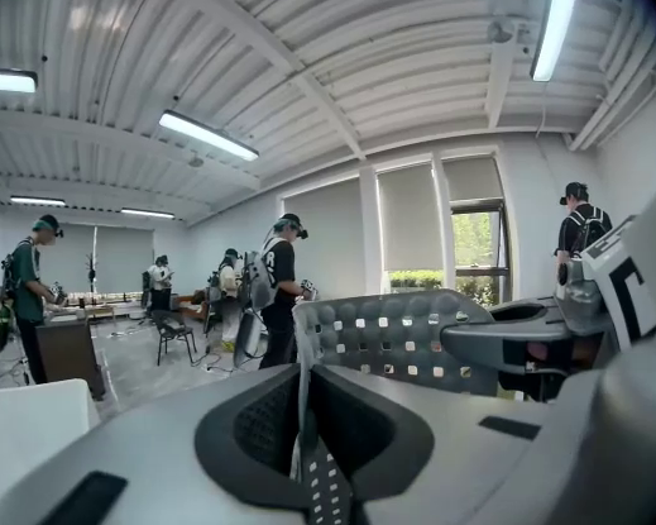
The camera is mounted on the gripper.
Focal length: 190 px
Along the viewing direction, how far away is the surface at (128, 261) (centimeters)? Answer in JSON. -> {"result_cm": 336.5}
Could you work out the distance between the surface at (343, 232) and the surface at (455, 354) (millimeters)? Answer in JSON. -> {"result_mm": 2781}
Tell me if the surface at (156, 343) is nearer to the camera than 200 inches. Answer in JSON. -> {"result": true}
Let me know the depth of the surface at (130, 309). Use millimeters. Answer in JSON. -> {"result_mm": 3361}
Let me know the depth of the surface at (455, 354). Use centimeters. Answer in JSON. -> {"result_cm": 14.6}
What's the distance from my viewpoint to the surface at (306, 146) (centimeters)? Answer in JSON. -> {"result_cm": 247.8}
